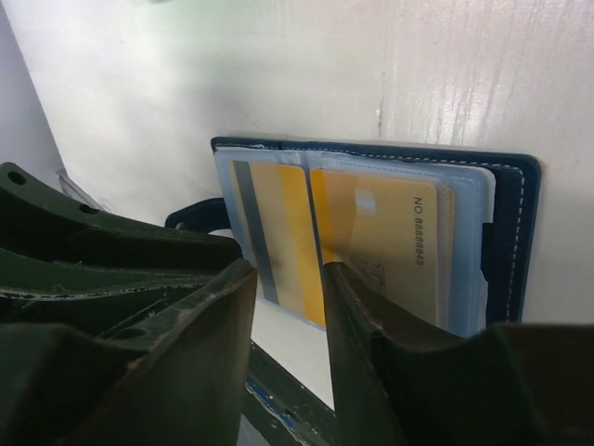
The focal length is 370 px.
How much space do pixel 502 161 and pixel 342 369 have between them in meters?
0.073

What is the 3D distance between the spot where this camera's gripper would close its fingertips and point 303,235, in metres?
0.024

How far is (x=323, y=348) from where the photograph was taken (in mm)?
213

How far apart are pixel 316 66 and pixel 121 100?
221mm

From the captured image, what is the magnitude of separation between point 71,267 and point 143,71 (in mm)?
154

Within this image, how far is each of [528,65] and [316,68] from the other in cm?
7.2

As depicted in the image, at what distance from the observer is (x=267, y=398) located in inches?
12.11

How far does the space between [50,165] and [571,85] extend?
0.724 metres

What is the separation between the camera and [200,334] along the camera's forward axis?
74mm

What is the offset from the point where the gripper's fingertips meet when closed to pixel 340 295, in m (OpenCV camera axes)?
(0.015, 0.003, -0.045)

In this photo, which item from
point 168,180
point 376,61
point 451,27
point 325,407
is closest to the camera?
point 451,27

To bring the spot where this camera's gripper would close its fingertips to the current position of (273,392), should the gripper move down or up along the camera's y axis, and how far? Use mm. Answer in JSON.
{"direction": "down", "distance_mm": 121}

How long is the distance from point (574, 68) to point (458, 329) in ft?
0.278

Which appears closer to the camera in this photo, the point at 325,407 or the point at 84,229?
the point at 84,229

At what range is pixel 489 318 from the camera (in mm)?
119

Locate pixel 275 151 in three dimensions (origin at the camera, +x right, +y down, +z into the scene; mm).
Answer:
(-9, -31, 166)

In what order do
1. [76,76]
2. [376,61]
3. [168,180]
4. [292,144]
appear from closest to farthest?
[376,61]
[292,144]
[168,180]
[76,76]

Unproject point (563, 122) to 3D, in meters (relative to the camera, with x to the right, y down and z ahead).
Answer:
(0.067, -0.024, 0.089)

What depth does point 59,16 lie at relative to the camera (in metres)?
0.329

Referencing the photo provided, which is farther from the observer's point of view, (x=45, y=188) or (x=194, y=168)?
(x=194, y=168)

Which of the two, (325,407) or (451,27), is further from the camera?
(325,407)

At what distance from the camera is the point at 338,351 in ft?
0.358

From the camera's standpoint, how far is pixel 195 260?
0.194 meters

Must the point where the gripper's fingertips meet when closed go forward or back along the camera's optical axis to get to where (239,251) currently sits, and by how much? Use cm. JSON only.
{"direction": "forward", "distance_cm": 5.1}

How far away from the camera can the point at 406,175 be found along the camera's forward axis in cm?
11.8

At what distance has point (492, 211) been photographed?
0.105 meters

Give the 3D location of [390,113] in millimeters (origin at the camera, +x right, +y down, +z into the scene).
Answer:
(32, -36, 124)
